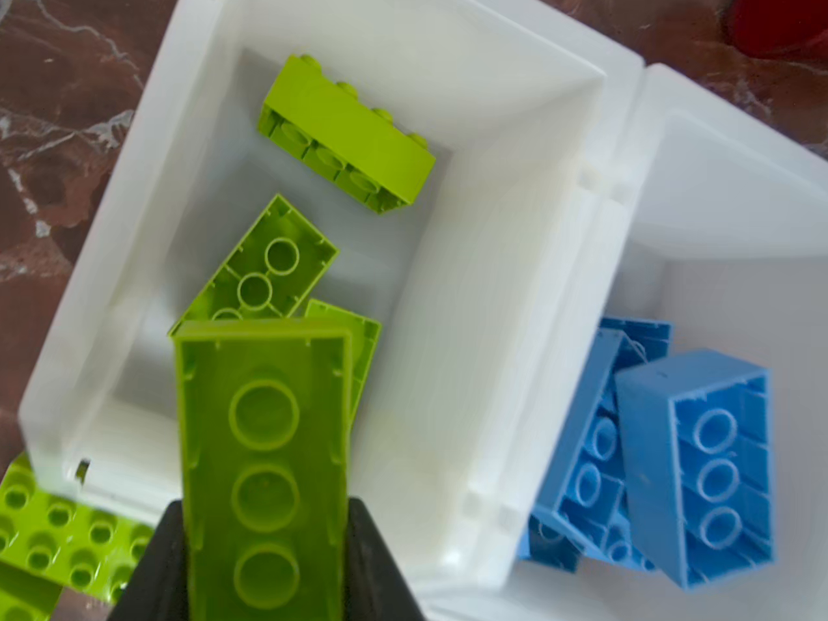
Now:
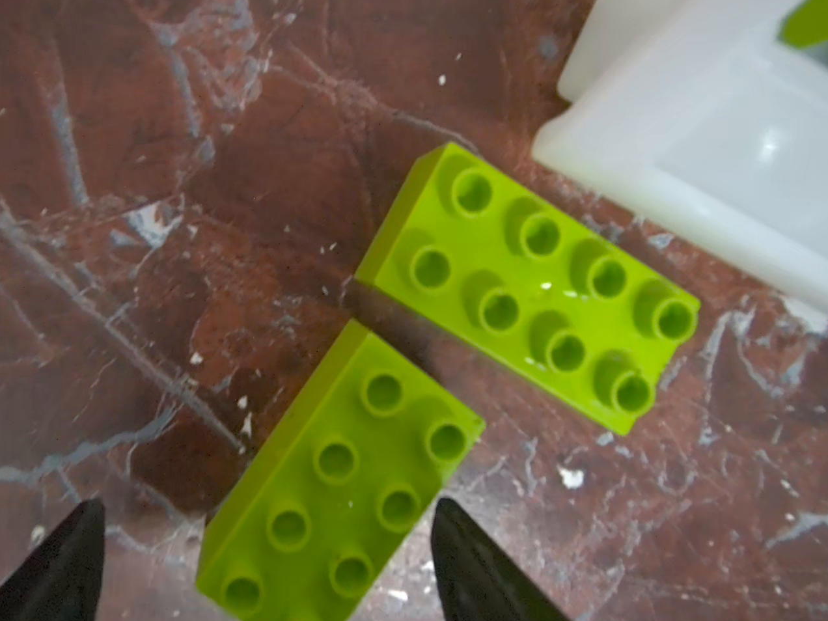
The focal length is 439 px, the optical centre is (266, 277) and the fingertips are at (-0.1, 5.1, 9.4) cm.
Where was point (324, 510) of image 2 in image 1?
out of view
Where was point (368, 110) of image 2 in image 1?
out of view
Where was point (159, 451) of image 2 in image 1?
out of view
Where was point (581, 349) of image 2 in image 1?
[88, 574]
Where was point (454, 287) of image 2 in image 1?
[19, 545]
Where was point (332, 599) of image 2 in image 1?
out of view
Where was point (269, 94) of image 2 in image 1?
out of view
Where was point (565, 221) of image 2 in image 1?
[70, 507]
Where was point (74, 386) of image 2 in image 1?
out of view
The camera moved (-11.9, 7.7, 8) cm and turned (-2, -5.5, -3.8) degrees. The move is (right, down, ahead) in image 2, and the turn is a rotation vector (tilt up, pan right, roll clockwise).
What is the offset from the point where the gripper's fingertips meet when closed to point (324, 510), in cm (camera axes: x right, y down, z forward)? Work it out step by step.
In image 1: out of view, so can't triangulate
Depth ≈ 9.2 cm
Right of the camera ≈ 1.2 cm
Down from the camera ≈ 4.6 cm
From the fingertips = (right, down, depth) − fingertips = (1.2, 4.6, 9.2) − (-0.1, 5.1, 9.4) = (1.3, -0.5, -0.2) cm
Between the fingers? yes
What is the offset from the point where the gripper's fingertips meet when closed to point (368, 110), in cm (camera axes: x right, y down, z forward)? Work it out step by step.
In image 1: out of view, so can't triangulate
Depth ≈ 10.7 cm
Right of the camera ≈ 2.5 cm
Down from the camera ≈ -3.8 cm
From the fingertips = (right, down, depth) − fingertips = (2.5, -3.8, 10.7) − (-0.1, 5.1, 9.4) = (2.6, -8.9, 1.3) cm
Between the fingers? no
